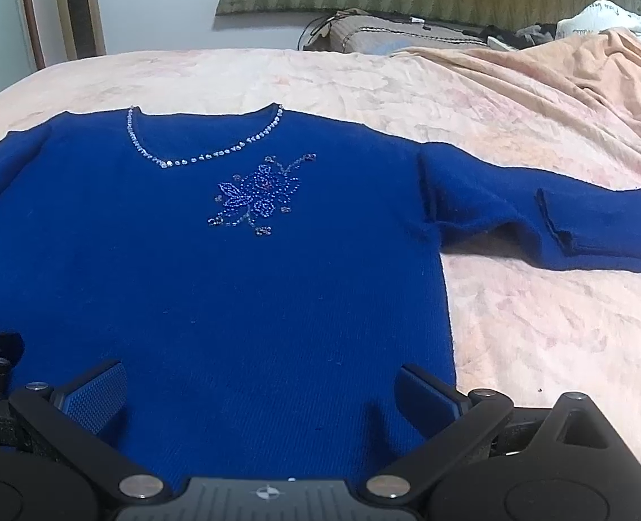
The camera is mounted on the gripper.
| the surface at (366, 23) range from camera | 1.125 meters |
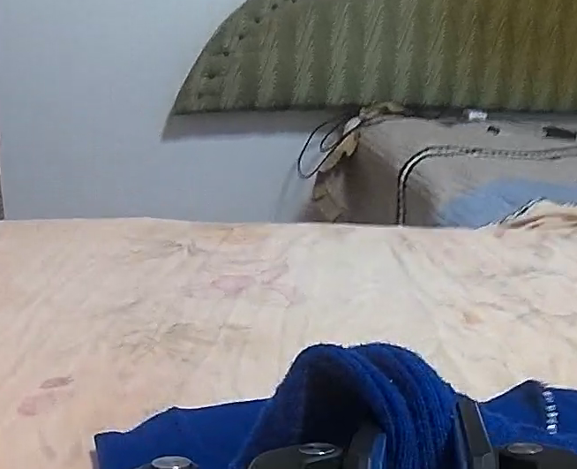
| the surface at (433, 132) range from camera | 1.331 meters |
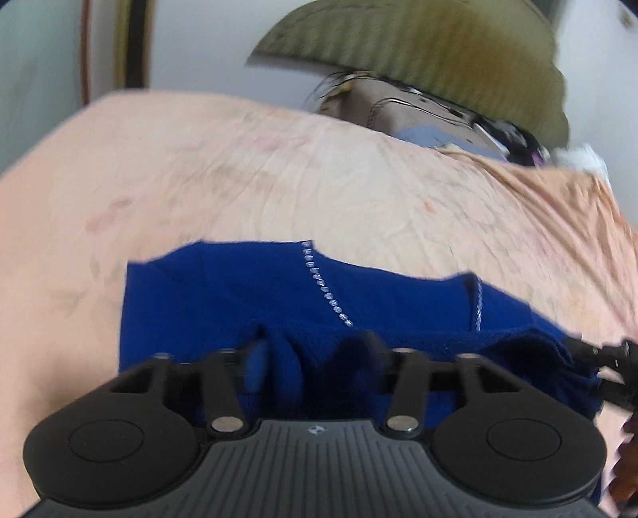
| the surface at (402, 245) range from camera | 0.300 meters |
